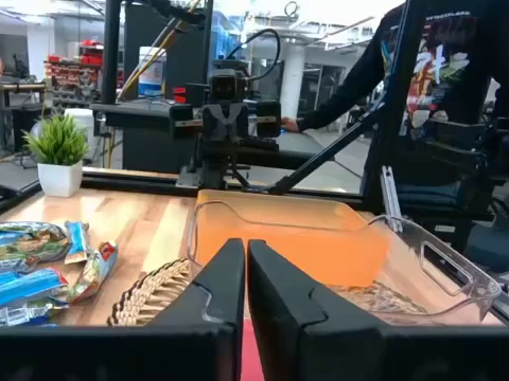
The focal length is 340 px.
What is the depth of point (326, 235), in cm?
46.4
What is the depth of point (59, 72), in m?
3.703
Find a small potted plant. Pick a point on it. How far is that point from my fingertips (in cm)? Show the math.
Where the fingertips would meet: pixel (246, 253), depth ≈ 11.0 cm
Small potted plant: pixel (58, 146), depth ≈ 76.9 cm
Forward = object depth - fingertip depth = 76.9 - 11.0 = 65.9 cm
Right of the fingertips ≈ -35.9 cm
Down from the fingertips ≈ -12.6 cm
Total distance = √(forward² + right² + down²) = √(65.9² + (-35.9)² + (-12.6)²) = 76.1 cm
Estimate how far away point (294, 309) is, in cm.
6.3
